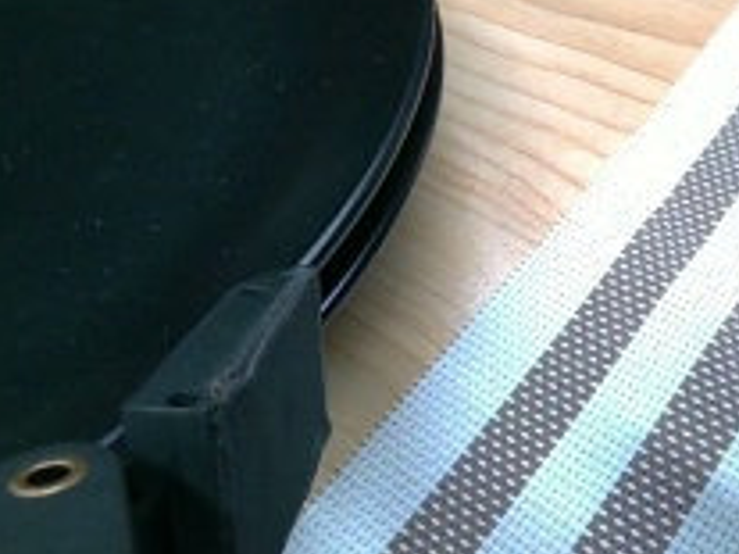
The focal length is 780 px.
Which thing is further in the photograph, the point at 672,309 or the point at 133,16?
the point at 133,16

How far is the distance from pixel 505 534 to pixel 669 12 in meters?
0.135

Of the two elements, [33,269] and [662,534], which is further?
[33,269]

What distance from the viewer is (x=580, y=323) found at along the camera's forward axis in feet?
0.439

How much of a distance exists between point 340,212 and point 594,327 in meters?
0.057

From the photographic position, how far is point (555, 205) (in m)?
0.152

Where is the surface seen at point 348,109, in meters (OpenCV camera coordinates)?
(-0.003, -0.028, 0.134)

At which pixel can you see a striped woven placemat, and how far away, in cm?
[626,387], 12.4 cm

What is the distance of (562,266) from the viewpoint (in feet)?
0.467

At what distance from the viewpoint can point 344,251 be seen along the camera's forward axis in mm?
105

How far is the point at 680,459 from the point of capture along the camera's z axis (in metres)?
0.115

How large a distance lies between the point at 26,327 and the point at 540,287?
8.5 cm

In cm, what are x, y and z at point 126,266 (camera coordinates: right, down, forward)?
(-3.9, -0.2, 13.5)

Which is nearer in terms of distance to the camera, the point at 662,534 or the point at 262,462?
the point at 262,462

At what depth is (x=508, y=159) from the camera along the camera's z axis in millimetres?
162

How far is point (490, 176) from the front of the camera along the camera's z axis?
0.160 meters

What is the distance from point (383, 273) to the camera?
15.0 cm

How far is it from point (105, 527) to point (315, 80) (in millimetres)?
108
